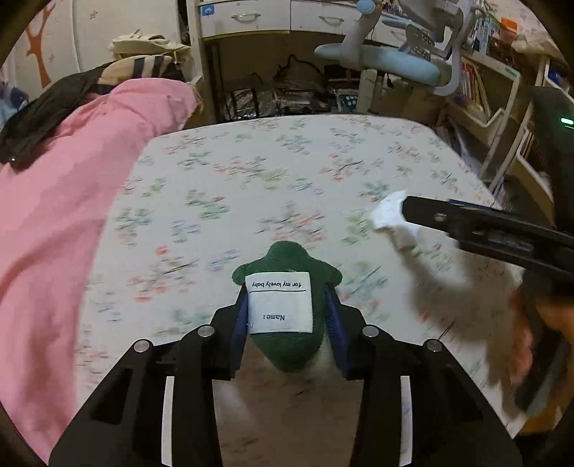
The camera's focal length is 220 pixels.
the camera and the white name label near [280, 305] less than 5 cm apart? Return a boolean.
false

Guess how far the point at [398, 213] is from the lens.
17.5 cm

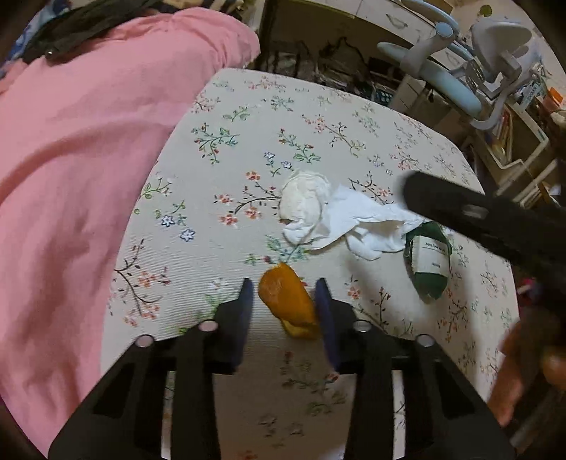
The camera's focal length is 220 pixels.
the camera and the orange peel near [287, 304] less than 7 cm apart? Return a boolean.
false

Guess how far the point at [279, 46] is from the lens.
103.9 cm

